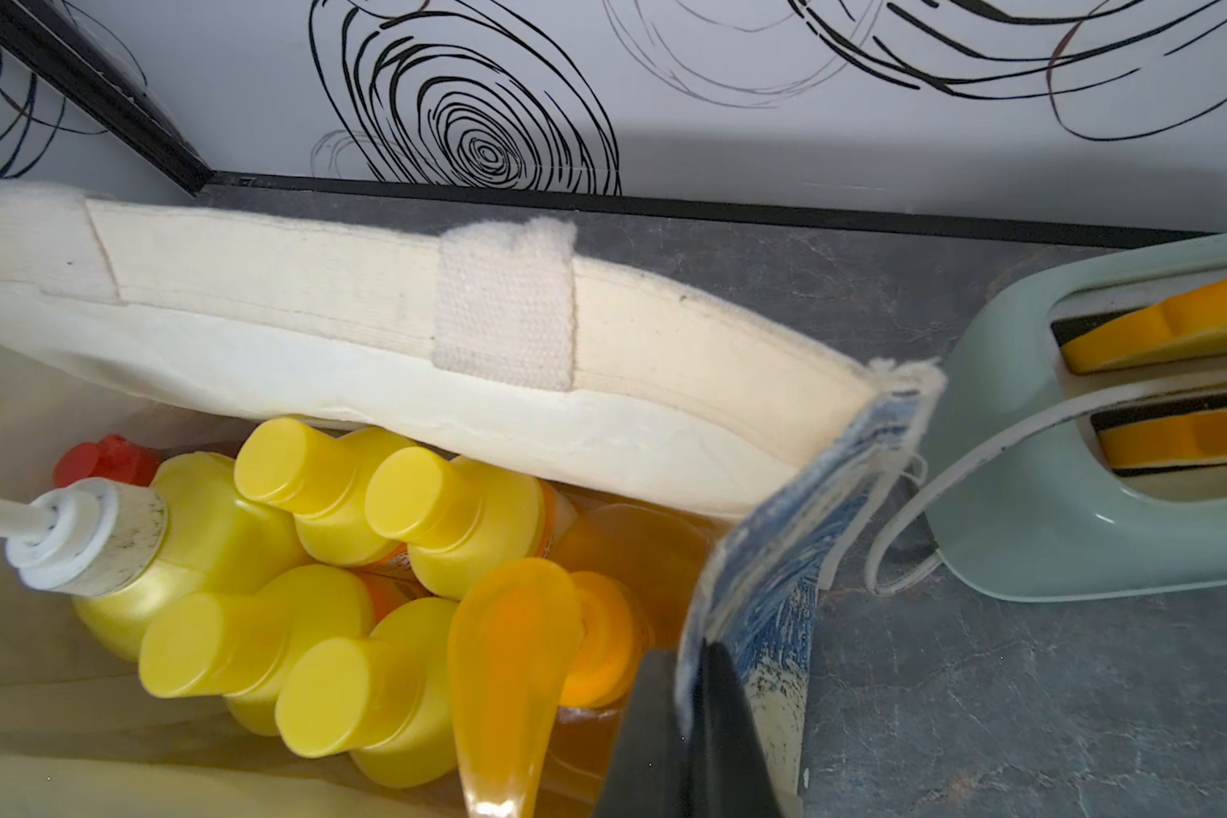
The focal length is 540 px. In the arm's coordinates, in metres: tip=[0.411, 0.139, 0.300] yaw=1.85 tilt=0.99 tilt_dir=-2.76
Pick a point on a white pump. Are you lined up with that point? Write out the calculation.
White pump: at (86, 536)
Going straight down, the gripper lands at: (754, 690)
Gap right in the picture ≈ -0.210 m
Gap up in the picture ≈ 0.038 m
Picture right, in the arm's axes = (cos(yaw), sin(yaw)) = (cos(1.85), sin(1.85)) = (-0.276, 0.961)
Picture up, in the arm's axes = (-sin(yaw), cos(yaw)) = (-0.961, -0.276)
Move = gap right * picture right + gap up * picture up = -0.210 * (-0.276, 0.961) + 0.038 * (-0.961, -0.276) = (0.021, -0.212) m
Goal = tip + move = (0.411, 0.139) + (0.021, -0.212) = (0.432, -0.073) m
Distance to move = sqrt(0.021^2 + (-0.212)^2) = 0.213 m
Lined up (within 0.02 m)? 0.213 >= 0.02, so no
